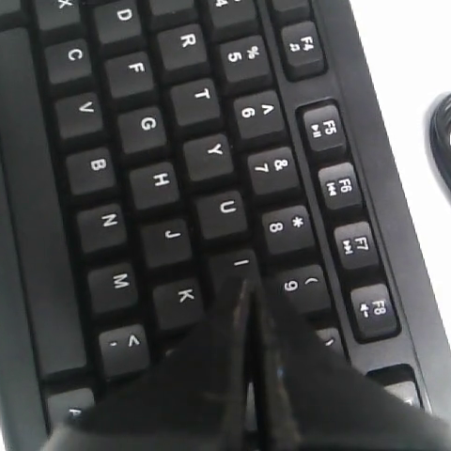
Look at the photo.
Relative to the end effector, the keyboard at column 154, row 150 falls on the left.
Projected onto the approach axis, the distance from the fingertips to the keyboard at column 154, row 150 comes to 5 centimeters.
